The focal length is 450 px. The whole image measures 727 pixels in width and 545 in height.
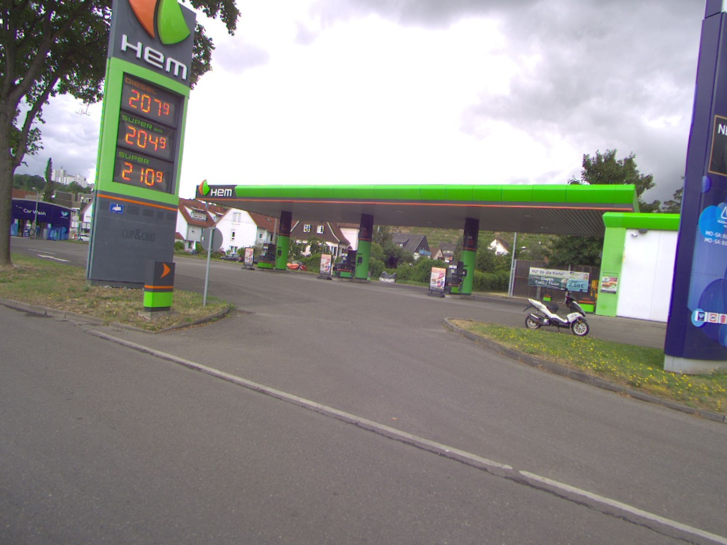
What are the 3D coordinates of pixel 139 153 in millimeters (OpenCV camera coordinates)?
(-5818, -2977, 11988)

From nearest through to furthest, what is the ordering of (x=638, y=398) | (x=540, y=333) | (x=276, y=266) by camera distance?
(x=638, y=398) → (x=540, y=333) → (x=276, y=266)

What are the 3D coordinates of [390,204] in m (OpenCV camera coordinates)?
(1.45, -3.51, 24.27)

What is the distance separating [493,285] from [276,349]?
64702mm

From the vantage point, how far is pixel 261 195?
29702 mm

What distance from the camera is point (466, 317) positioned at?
48.7 feet

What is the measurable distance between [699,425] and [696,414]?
1.65ft

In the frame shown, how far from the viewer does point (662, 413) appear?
6.30m

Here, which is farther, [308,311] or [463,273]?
[463,273]

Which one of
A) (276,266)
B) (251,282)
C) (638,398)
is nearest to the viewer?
(638,398)

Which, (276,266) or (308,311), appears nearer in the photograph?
(308,311)

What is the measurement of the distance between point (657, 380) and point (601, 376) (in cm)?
85

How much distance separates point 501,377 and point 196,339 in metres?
5.38

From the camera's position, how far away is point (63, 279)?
39.0 ft

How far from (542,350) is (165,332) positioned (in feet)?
24.2

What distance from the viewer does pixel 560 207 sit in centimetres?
1941

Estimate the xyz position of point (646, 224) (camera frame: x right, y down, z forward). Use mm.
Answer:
(11308, -1856, 17508)

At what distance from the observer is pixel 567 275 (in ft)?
126

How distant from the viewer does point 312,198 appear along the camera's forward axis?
27.3 metres

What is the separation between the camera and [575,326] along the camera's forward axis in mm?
12563

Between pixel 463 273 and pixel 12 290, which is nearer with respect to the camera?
pixel 12 290

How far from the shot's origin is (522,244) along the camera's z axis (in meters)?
64.1

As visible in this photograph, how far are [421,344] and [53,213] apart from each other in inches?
2421
